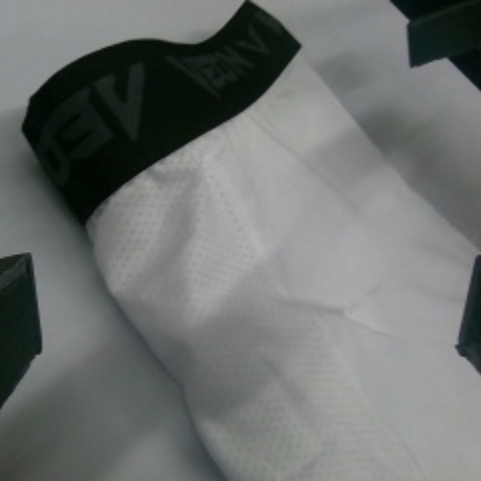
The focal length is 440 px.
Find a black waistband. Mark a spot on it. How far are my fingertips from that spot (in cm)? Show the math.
Where the fingertips would meet: pixel (247, 269), depth ≈ 11.4 cm
Black waistband: pixel (135, 99), depth ≈ 12.5 cm
Forward = object depth - fingertip depth = 12.5 - 11.4 = 1.1 cm
Right of the fingertips ≈ -3.1 cm
Down from the fingertips ≈ -4.8 cm
Distance = sqrt(forward^2 + right^2 + down^2) = sqrt(1.1^2 + (-3.1)^2 + (-4.8)^2) = 5.8 cm
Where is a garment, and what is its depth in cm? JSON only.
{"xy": [285, 265], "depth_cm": 15.9}
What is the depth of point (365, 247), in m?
0.202
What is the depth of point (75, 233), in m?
0.143
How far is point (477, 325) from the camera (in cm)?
8.6
